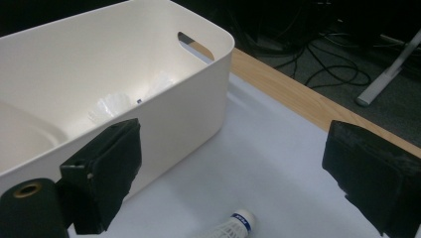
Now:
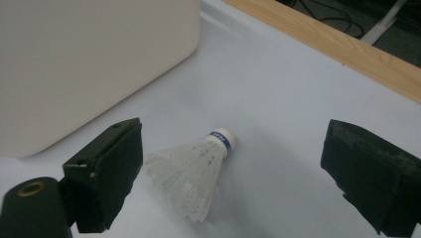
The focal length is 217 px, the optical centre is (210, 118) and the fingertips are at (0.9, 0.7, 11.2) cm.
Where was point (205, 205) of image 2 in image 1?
out of view
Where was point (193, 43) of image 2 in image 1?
[218, 123]
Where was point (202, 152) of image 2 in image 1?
[223, 232]
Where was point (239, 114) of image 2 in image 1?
[256, 193]
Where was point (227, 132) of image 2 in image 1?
[247, 213]
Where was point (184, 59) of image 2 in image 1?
[209, 139]
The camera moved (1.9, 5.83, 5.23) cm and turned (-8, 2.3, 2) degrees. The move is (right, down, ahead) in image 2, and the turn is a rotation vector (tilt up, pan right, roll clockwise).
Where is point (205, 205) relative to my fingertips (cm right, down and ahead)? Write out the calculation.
In image 1: out of view, so can't triangulate
Depth ≈ 18.0 cm
Right of the camera = (x - centre x) * depth / focal length = (205 - 210) * 18.0 / 217 = -0.4 cm
Down from the camera = (y - centre y) * depth / focal length = (205 - 118) * 18.0 / 217 = 7.2 cm
From the fingertips = (right, down, depth) - fingertips = (-0.4, 7.2, 18.0) - (0.9, 0.7, 11.2) = (-1.3, 6.5, 6.8) cm
Would closing now pinch that exact spot? no
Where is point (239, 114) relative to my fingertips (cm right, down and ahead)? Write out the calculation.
In image 1: (256, 193)
Lens distortion: small
With the camera's turn undone = (256, 193) rotated by (8, -2.3, -2) degrees = (247, 159)
Disparity in y = 159 - 114 = 45 px
Pixels from centre = 159 - 118 = 41 px
Depth = (focal length * move down - pixels from centre * move ahead) / disparity = (217 * 5.83 - 41 * 5.23) / 45 = (1265.11 - 214.43) / 45 = 1050.68 / 45 = 23.3 cm
Right of the camera = (x - centre x) * depth / focal length = (239 - 210) * 23.3 / 217 = 3.1 cm
Down from the camera = (y - centre y) * depth / focal length = (114 - 118) * 23.3 / 217 = -0.4 cm
From the fingertips = (right, down, depth) - fingertips = (3.1, -0.4, 23.3) - (0.9, 0.7, 11.2) = (2.2, -1.1, 12.1) cm
Would closing now pinch that exact spot? no
